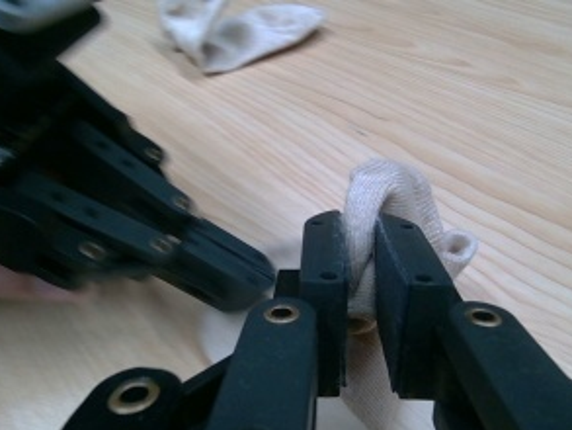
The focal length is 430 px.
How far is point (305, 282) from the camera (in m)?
0.078
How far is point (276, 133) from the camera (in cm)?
26.0
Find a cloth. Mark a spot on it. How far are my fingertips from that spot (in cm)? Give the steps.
Where the fingertips would meet: pixel (356, 259), depth ~ 11.2 cm
Cloth: pixel (225, 43), depth ~ 32.3 cm
Forward = object depth - fingertip depth = 32.3 - 11.2 = 21.1 cm
Right of the fingertips ~ -8.4 cm
Down from the fingertips ~ -15.2 cm
Total distance = sqrt(forward**2 + right**2 + down**2) = sqrt(21.1**2 + (-8.4)**2 + (-15.2)**2) = 27.3 cm
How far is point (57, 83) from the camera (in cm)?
13.7
